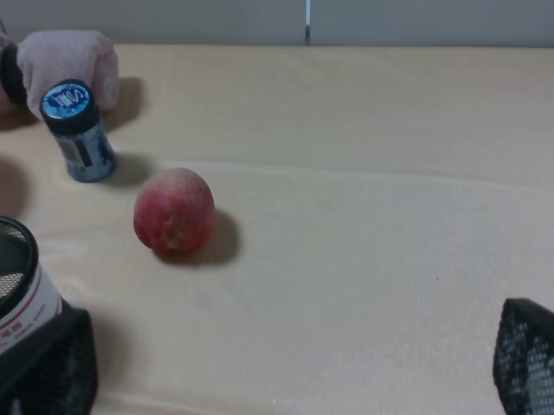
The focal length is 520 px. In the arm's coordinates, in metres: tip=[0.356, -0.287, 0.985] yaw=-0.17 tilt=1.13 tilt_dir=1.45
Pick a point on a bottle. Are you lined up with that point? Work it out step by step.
Bottle: at (78, 130)
Where the gripper would land, going straight down: below the picture
Error right in the picture ≈ -0.197 m
Error up in the picture ≈ 0.310 m
Picture right, in the arm's axes = (cos(yaw), sin(yaw)) = (cos(-0.17), sin(-0.17)) = (0.986, -0.169)
Picture up, in the arm's axes = (-sin(yaw), cos(yaw)) = (0.169, 0.986)
Move = error right × picture right + error up × picture up = -0.197 × (0.986, -0.169) + 0.310 × (0.169, 0.986) = (-0.142, 0.339) m
Goal = tip + move = (0.356, -0.287) + (-0.142, 0.339) = (0.214, 0.052) m
Distance to move = √((-0.142)² + 0.339²) = 0.368 m
Lined up (within 0.02 m)? 0.368 ≥ 0.02, so no
